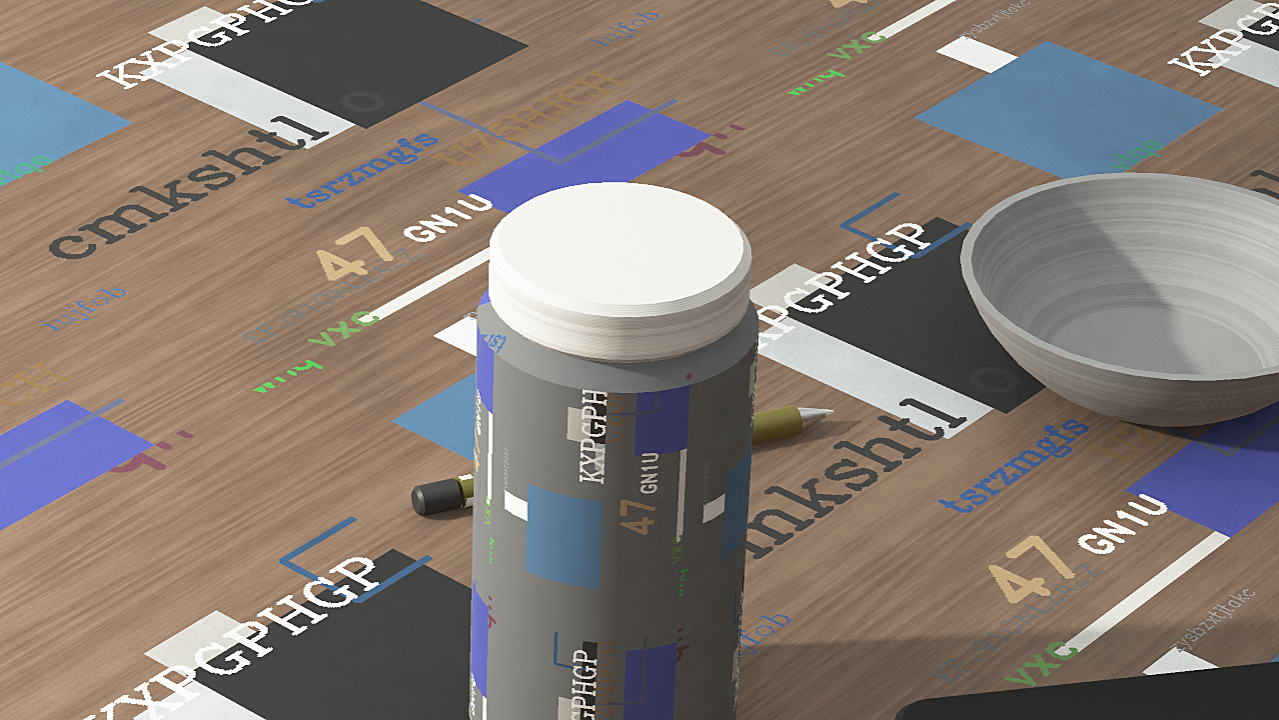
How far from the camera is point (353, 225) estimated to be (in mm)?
1241

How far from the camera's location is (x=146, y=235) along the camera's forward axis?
48.47 inches

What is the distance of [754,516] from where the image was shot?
1118 mm

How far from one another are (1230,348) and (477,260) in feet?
0.707

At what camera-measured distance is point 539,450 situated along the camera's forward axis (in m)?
0.960

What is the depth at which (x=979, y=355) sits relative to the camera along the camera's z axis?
119.1cm

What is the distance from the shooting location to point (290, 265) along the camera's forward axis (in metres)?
1.220

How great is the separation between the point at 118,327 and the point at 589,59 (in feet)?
0.701

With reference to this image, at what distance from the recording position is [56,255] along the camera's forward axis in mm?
1220

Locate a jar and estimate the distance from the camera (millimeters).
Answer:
(612,458), 956 millimeters

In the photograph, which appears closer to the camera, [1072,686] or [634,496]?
[634,496]

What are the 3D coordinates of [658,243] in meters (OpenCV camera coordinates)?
(0.004, -0.026, 0.964)

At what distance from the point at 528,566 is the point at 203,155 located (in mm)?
331

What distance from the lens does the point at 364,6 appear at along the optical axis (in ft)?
4.463

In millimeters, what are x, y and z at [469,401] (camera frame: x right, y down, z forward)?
(-46, 11, 1161)

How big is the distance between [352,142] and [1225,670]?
35.6 centimetres

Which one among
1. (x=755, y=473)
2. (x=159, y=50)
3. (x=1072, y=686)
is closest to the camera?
(x=1072, y=686)

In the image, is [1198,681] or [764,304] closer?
[1198,681]
